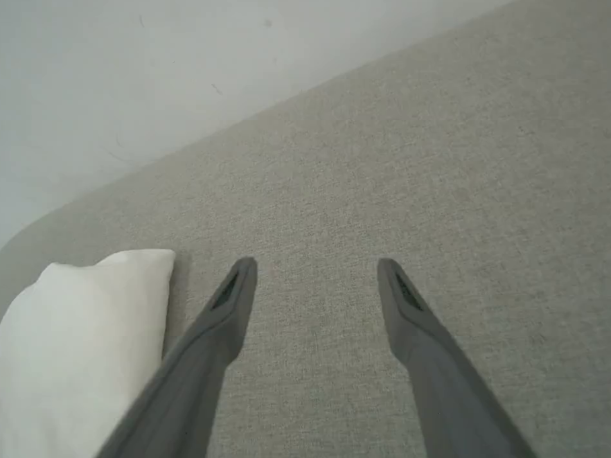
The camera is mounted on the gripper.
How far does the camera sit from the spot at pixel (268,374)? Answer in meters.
0.194 metres
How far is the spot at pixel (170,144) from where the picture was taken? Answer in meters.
0.583 metres
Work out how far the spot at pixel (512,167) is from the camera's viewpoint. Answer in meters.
0.193 metres
